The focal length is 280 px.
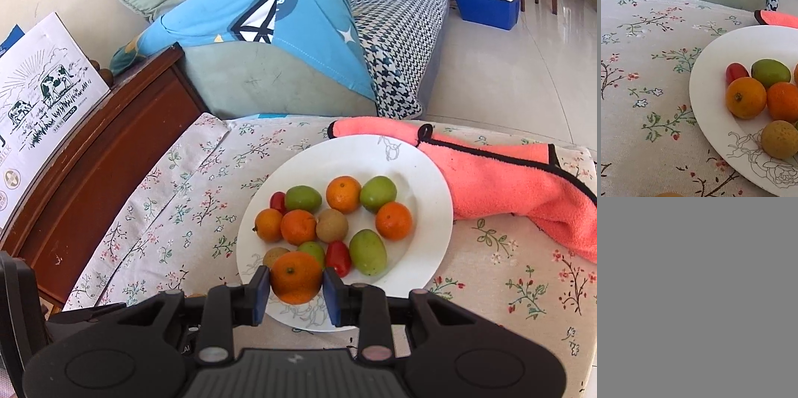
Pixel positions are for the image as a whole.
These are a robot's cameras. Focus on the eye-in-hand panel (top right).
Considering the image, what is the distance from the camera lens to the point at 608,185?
17.3 cm

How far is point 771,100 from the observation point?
8.40 inches

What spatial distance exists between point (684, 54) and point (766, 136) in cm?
13.6

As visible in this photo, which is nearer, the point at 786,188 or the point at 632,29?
the point at 786,188

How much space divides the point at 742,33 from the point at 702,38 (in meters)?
0.049

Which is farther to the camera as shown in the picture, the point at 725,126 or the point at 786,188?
the point at 725,126

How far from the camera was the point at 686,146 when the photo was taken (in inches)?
8.00

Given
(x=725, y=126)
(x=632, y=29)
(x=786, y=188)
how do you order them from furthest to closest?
(x=632, y=29), (x=725, y=126), (x=786, y=188)

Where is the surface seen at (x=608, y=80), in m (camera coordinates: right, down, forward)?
(-0.082, -0.018, 0.245)

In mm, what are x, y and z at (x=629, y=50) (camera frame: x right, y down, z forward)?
(-71, -50, 280)

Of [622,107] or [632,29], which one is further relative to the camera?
[632,29]

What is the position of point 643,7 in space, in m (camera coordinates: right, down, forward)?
(-0.071, -0.124, 0.355)

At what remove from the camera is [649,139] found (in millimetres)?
205

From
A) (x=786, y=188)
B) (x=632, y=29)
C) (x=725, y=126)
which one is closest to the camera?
(x=786, y=188)

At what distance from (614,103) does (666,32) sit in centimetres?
12.5

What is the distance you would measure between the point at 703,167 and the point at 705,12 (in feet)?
0.764

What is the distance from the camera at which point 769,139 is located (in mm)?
189

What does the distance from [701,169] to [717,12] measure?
0.240m

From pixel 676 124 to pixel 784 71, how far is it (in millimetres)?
103

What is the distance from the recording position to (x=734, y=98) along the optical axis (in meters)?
0.210

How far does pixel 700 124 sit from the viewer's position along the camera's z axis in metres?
0.207

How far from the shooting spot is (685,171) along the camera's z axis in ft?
0.616

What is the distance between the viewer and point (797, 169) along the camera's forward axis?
19.1 centimetres
